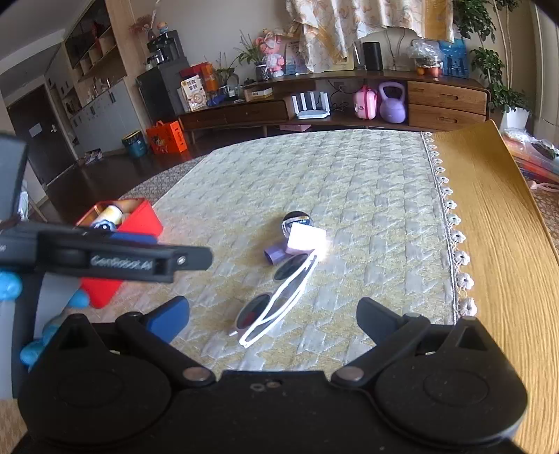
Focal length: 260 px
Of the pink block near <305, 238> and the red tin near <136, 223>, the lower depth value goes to the pink block.
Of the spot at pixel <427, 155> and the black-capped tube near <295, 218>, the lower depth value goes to the black-capped tube near <295, 218>.
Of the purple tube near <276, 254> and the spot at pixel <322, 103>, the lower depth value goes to the purple tube near <276, 254>.
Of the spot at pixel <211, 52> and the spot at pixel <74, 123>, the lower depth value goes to the spot at pixel <211, 52>.
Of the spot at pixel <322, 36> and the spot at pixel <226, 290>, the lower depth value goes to the spot at pixel <226, 290>.
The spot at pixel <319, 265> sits 29cm from the camera.
